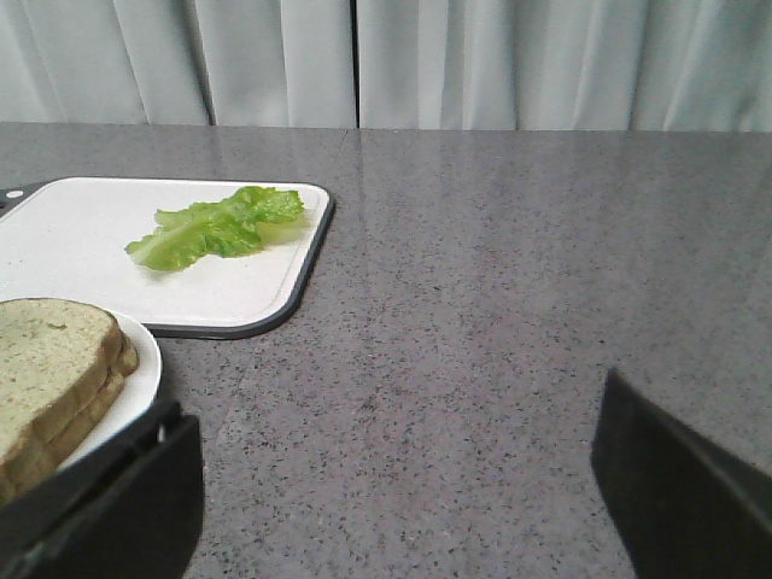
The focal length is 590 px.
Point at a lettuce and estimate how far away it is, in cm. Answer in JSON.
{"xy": [221, 228], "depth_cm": 50.7}
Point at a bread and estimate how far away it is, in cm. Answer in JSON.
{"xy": [68, 358], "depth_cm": 34.3}
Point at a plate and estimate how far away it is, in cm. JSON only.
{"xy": [135, 398], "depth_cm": 36.1}
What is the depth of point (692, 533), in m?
0.08
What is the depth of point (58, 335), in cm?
36.0
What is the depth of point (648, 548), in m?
0.10
